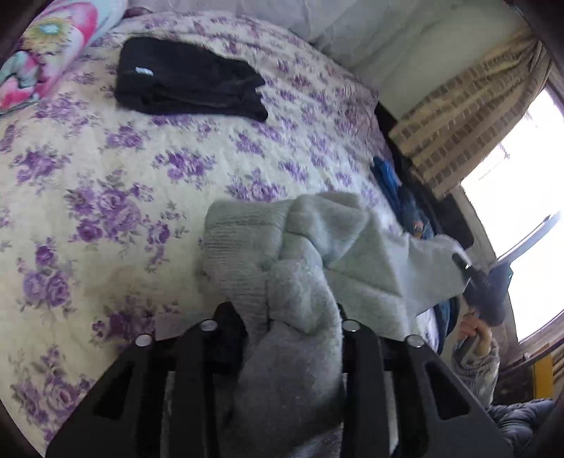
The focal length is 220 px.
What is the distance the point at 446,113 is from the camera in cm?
51.7

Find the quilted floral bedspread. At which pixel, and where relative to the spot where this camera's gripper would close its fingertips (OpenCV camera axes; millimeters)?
[141,183], offset (-115, -76, 20)

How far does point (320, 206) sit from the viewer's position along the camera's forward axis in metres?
0.11

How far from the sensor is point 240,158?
9.45 inches

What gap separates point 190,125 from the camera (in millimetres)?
221

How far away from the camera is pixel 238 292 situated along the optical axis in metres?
0.09

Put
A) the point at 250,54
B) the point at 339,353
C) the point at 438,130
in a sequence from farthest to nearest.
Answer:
the point at 438,130 → the point at 250,54 → the point at 339,353

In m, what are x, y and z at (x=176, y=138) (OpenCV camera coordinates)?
(-0.110, -0.099, 0.196)

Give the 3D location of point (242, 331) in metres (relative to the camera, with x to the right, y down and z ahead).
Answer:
(-0.015, 0.041, 0.082)

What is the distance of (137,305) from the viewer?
0.11 metres

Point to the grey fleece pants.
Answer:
(317, 268)

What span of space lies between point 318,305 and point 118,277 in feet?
0.41

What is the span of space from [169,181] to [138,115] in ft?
0.35

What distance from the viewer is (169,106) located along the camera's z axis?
8.33 inches

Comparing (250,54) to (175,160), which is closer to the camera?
(175,160)

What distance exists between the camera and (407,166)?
0.76m

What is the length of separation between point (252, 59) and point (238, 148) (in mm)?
389

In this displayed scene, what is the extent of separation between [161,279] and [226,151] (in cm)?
16.4

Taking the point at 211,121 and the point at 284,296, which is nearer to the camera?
the point at 284,296
